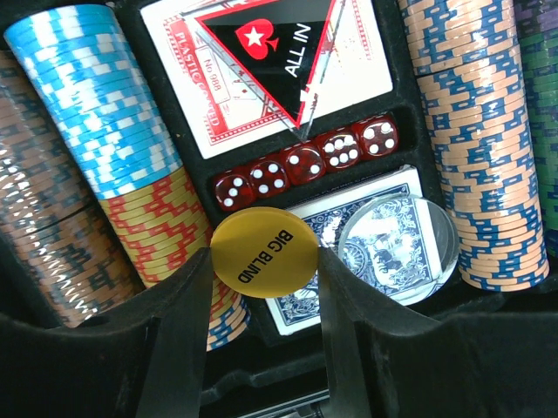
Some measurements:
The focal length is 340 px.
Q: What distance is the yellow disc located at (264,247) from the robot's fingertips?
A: 0.2 inches.
